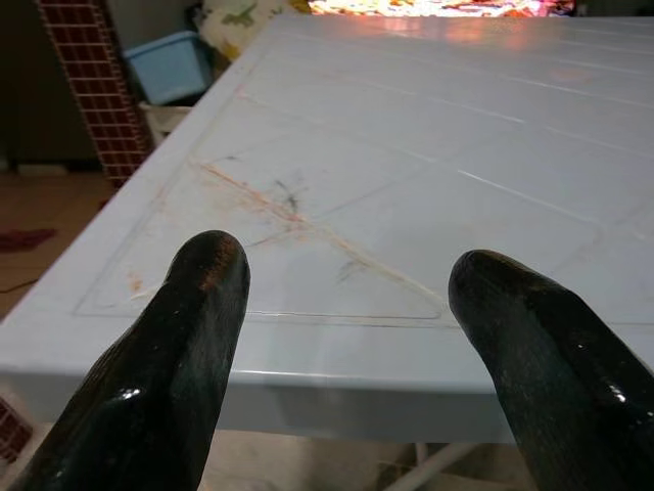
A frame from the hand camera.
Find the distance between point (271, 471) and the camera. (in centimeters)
84.2 centimeters
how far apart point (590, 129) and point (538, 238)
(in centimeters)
17.8 centimeters
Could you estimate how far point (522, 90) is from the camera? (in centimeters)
42.4 centimeters
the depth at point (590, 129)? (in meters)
0.346 meters
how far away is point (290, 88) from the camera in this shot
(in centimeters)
43.9 centimeters
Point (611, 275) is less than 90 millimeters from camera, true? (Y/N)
N
